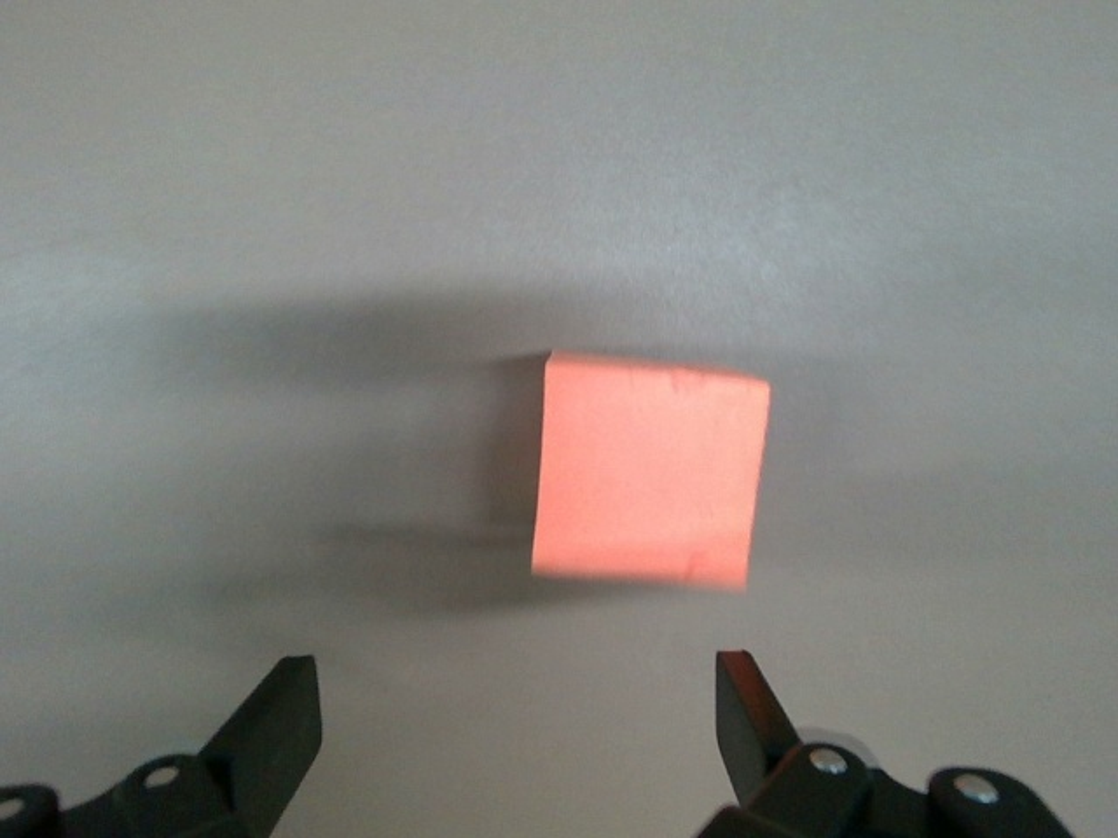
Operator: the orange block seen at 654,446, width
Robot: approx. 6.4 centimeters
